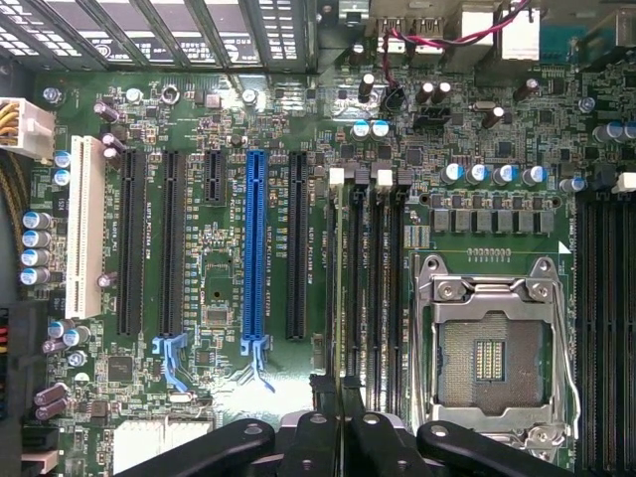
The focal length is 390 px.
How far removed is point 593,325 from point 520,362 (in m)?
0.042

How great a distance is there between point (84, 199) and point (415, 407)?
18.8cm

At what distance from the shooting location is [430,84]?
186mm

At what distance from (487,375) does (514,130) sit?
4.84 inches

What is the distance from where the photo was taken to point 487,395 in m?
0.189

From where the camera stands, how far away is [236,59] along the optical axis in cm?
18.7

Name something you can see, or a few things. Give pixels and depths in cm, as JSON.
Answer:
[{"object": "white latch", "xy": [337, 177], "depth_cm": 17.6}, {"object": "open CPU socket", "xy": [491, 354], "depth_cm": 19.1}, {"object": "ram", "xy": [337, 278], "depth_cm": 18.7}]

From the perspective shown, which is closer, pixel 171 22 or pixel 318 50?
pixel 171 22

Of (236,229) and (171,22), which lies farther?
(236,229)

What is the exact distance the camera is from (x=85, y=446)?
192mm

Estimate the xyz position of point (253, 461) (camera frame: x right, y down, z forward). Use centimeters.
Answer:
(-1.4, 5.0, 8.9)

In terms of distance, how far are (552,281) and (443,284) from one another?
55 mm

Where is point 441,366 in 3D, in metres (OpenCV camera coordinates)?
(0.061, 0.060, 0.190)

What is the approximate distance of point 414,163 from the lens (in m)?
0.196

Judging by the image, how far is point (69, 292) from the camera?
0.590 feet

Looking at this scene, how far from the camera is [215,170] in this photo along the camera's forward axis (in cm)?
19.3

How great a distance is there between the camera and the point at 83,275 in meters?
0.181
